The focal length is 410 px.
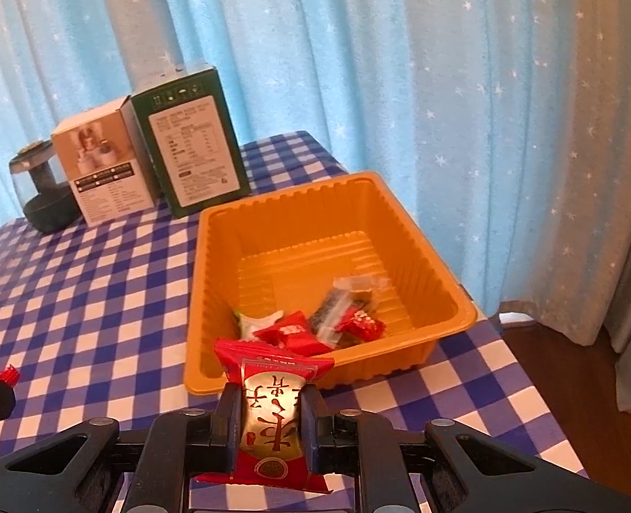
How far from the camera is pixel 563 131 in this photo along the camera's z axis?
0.908 metres

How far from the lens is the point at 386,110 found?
2.858ft

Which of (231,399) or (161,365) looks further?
(161,365)

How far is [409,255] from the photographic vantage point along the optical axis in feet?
1.263

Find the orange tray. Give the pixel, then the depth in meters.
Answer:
[215, 264], 0.422 meters

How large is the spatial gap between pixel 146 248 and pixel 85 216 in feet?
0.674

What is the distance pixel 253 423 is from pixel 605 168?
1.130 m

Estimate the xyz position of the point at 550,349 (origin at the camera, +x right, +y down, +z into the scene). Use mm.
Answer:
(776, 283, 1203)

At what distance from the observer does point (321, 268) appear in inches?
18.46

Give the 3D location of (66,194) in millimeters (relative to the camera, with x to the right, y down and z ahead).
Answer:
(-453, -124, 678)

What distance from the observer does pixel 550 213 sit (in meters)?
1.056

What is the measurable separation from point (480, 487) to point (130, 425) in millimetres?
344

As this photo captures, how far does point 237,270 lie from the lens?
48.2cm

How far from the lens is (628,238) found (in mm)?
924

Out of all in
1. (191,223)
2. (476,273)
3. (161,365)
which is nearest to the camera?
(161,365)

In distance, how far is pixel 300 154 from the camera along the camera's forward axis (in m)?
0.746

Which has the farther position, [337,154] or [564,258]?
[564,258]

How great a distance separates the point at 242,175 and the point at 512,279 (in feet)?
3.070
